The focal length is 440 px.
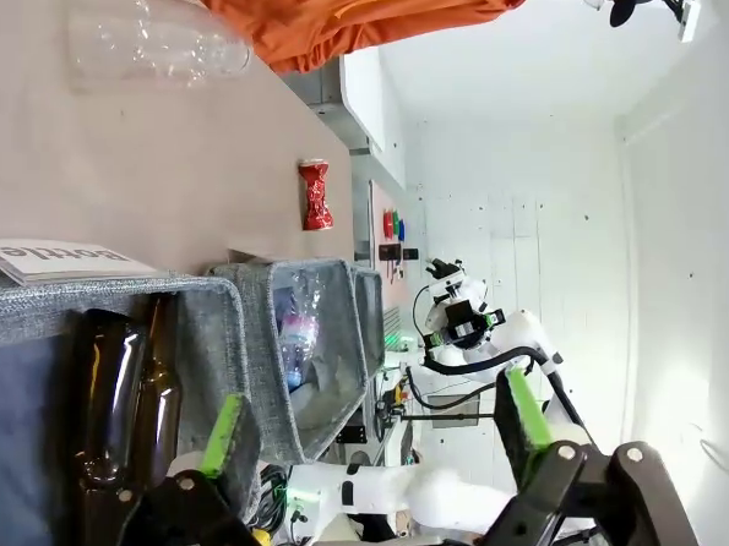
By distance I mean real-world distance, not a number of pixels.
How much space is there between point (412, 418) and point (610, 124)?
2.766 m

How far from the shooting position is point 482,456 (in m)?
3.174

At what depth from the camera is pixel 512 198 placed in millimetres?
3430

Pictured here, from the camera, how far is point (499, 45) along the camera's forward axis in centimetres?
224.6

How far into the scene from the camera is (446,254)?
355.9 centimetres

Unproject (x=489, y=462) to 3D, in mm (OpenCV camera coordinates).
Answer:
(981, 1473, 3163)

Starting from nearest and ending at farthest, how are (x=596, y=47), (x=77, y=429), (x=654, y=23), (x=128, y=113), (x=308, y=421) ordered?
1. (x=77, y=429)
2. (x=128, y=113)
3. (x=308, y=421)
4. (x=654, y=23)
5. (x=596, y=47)

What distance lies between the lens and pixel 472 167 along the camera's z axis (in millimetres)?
3513

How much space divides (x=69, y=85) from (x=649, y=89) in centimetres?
325.0

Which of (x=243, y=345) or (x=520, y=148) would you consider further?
(x=520, y=148)

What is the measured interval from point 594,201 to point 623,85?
1.051 meters

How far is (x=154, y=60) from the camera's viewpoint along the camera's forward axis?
0.360m

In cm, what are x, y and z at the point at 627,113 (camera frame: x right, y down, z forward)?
(202.4, -122.5, 283.9)

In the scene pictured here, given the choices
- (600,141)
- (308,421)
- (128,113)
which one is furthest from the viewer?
(600,141)

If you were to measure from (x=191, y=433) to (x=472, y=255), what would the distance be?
331.4 cm

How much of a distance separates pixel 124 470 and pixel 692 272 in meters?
2.928

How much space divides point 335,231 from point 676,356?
2.646 metres

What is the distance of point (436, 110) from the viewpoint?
3285mm

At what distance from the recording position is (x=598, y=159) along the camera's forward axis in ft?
10.535

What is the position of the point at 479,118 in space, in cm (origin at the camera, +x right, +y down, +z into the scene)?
(92.8, -124.4, 334.4)

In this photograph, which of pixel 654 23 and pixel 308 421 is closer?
pixel 308 421

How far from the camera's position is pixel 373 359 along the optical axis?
1012 millimetres

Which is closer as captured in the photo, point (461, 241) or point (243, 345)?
point (243, 345)
